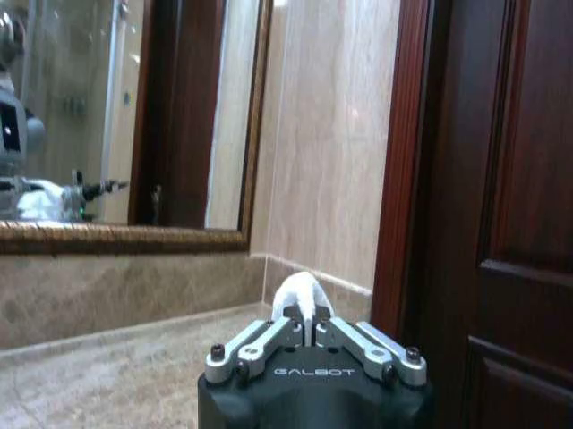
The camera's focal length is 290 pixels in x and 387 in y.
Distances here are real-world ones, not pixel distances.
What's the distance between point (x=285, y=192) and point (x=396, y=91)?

Approx. 39.1 cm

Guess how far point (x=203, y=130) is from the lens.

Approx. 132.3 cm

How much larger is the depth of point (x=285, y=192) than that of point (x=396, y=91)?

Approx. 22.8 cm

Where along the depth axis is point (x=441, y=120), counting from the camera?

Approx. 73.6 cm

